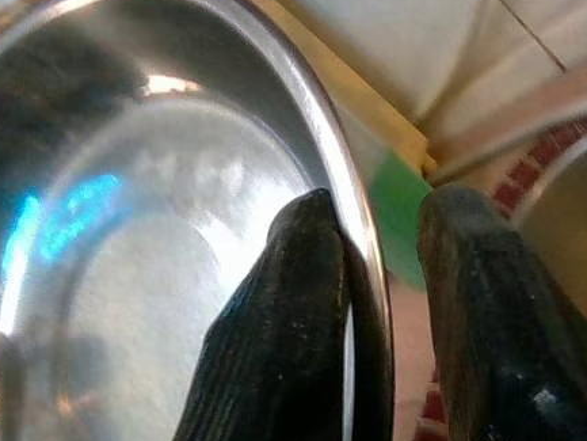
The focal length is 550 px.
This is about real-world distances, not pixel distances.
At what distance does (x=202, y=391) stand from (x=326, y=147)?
0.146 ft

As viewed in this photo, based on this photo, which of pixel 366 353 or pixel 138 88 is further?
pixel 138 88

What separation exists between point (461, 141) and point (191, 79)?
34.6 centimetres

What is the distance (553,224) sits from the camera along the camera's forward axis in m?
0.332

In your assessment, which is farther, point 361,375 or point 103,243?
point 103,243

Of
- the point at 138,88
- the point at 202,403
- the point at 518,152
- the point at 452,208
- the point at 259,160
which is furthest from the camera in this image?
the point at 518,152

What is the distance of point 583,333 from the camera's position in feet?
0.200

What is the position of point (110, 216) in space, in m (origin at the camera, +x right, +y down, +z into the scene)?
(-0.056, -0.002, 0.175)

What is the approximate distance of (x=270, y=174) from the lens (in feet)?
0.449

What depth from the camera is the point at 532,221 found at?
1.096ft

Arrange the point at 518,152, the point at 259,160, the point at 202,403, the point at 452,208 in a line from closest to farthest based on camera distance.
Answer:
the point at 202,403, the point at 452,208, the point at 259,160, the point at 518,152

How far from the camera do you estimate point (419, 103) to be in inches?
18.28

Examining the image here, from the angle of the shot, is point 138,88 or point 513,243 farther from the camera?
point 138,88

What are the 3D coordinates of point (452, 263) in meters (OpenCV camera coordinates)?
(0.022, 0.006, 0.073)

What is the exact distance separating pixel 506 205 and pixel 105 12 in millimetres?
288

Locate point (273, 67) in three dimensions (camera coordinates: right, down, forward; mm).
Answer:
(-4, -30, 104)

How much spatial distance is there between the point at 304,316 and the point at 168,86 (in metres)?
0.112

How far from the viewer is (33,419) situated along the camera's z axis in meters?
0.180

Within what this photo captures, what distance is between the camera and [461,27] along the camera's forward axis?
1.313 ft

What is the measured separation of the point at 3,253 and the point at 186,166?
0.077m

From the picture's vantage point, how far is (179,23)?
13.3 centimetres

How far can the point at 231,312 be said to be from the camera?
70mm
